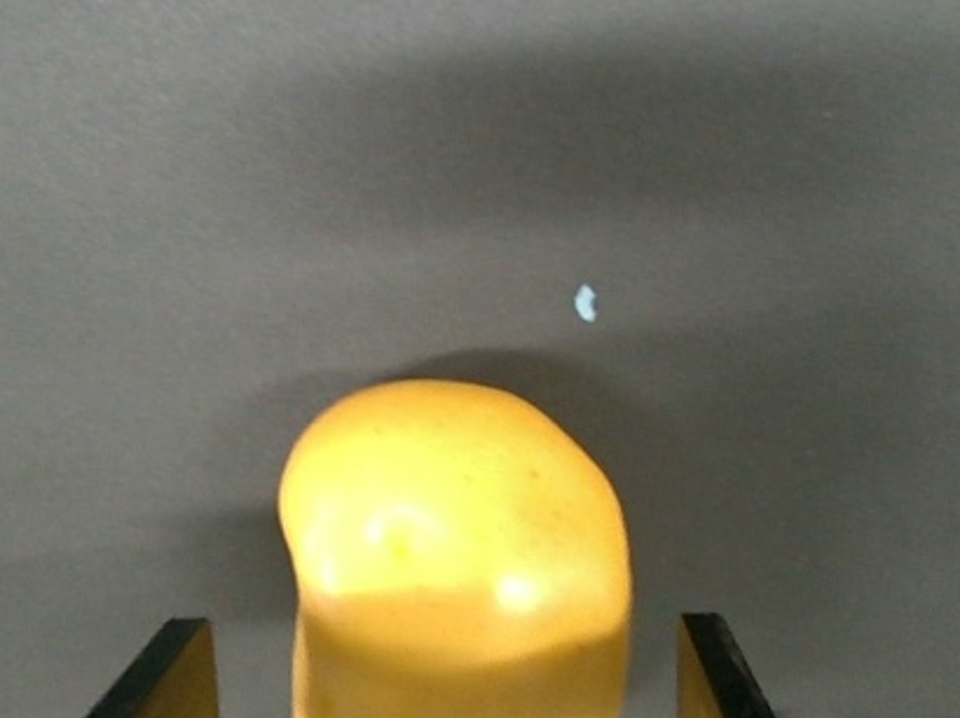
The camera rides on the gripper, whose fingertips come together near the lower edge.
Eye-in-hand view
In the gripper frame, the potato at <453, 592>'s up/down displacement from the approach line is 2.7 centimeters up.
The potato at <453, 592> is at a depth of 13.5 centimeters.
